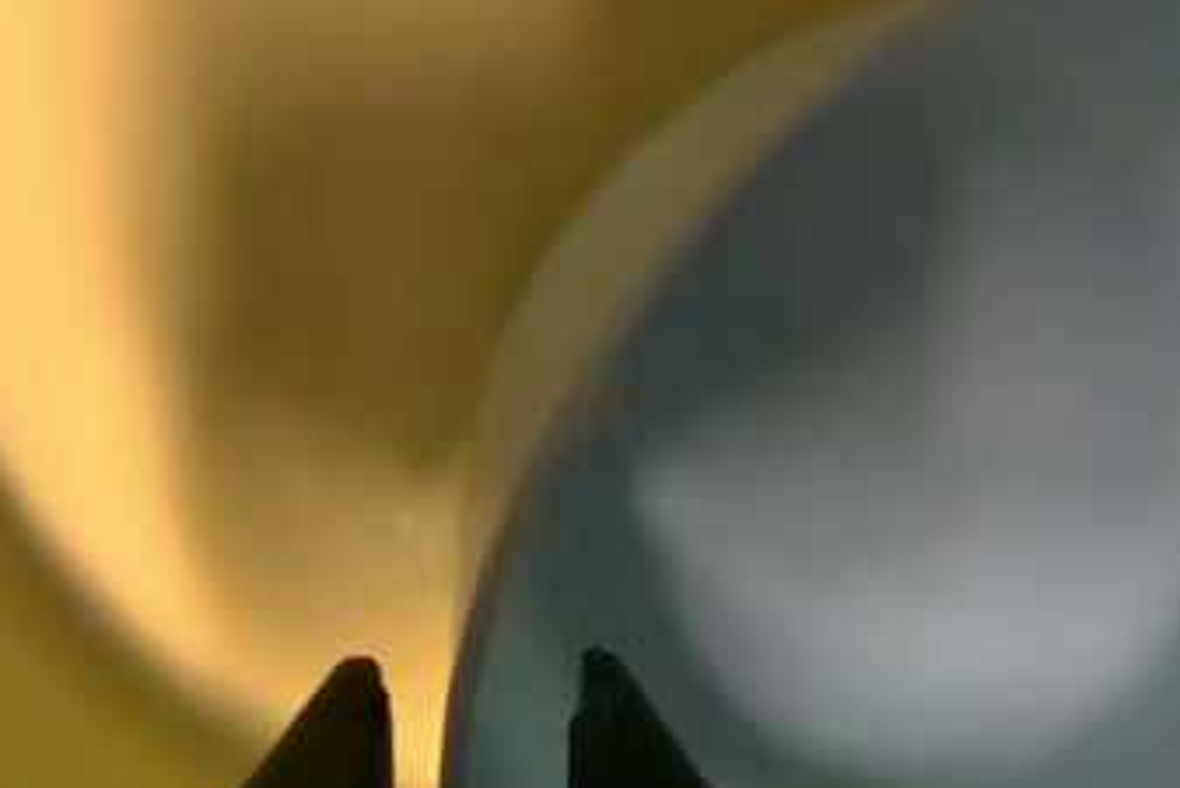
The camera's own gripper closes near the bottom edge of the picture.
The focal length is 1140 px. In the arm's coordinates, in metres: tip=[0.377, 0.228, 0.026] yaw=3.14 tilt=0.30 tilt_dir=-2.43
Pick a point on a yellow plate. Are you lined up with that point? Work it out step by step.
Yellow plate: at (22, 239)
Going straight down, the gripper lands at: (400, 592)
Offset right in the picture ≈ -0.036 m
Offset up in the picture ≈ 0.040 m
Picture right, in the arm's axes = (cos(yaw), sin(yaw)) = (cos(3.14), sin(3.14)) = (-1.000, 0.002)
Picture up, in the arm's axes = (-sin(yaw), cos(yaw)) = (-0.002, -1.000)
Move = offset right × picture right + offset up × picture up = -0.036 × (-1.000, 0.002) + 0.040 × (-0.002, -1.000) = (0.036, -0.040) m
New position = tip + move = (0.377, 0.228) + (0.036, -0.040) = (0.413, 0.188) m
Distance to move = √(0.036² + (-0.040)²) = 0.054 m
Lined up (within 0.02 m)? 0.054 ≥ 0.02, so no
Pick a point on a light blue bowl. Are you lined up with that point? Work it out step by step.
Light blue bowl: at (1038, 485)
Going straight down, the gripper lands at: (400, 592)
Offset right in the picture ≈ 0.074 m
Offset up in the picture ≈ 0.009 m
Picture right, in the arm's axes = (cos(yaw), sin(yaw)) = (cos(3.14), sin(3.14)) = (-1.000, 0.002)
Picture up, in the arm's axes = (-sin(yaw), cos(yaw)) = (-0.002, -1.000)
Move = offset right × picture right + offset up × picture up = 0.074 × (-1.000, 0.002) + 0.009 × (-0.002, -1.000) = (-0.074, -0.009) m
New position = tip + move = (0.377, 0.228) + (-0.074, -0.009) = (0.303, 0.219) m
Distance to move = √((-0.074)² + (-0.009)²) = 0.075 m
Lined up (within 0.02 m)? 0.075 ≥ 0.02, so no
